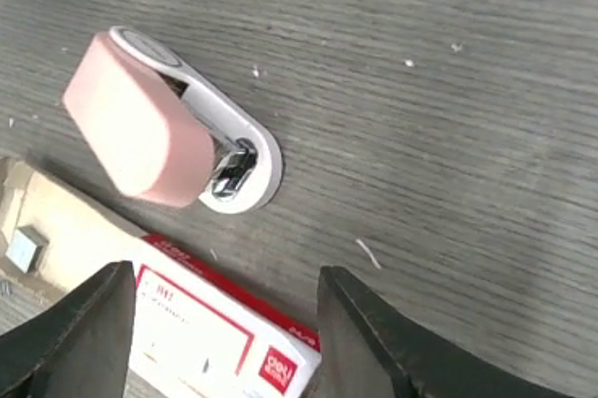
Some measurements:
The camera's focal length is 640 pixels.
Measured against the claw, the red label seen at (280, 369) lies right.
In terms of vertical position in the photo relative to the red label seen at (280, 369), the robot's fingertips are further up.
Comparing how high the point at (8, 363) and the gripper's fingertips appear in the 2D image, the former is lower.
